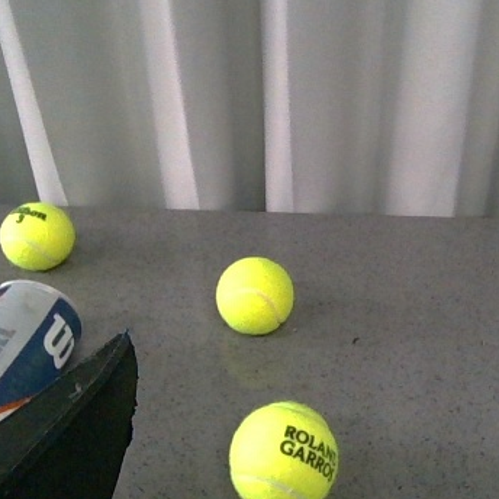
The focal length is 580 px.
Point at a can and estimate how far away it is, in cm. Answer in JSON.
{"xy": [9, 354], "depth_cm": 39.8}
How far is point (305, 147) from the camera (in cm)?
67.7
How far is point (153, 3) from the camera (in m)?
0.59
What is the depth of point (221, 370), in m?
0.48
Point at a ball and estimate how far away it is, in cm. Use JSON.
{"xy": [283, 446], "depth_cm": 33.7}
